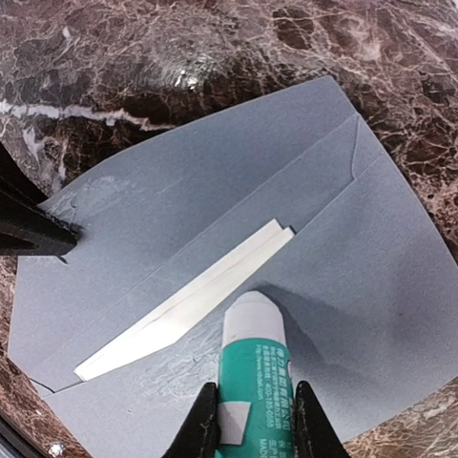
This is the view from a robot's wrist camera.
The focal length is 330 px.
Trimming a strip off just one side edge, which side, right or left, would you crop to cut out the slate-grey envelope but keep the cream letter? right
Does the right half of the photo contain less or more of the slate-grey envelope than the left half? more
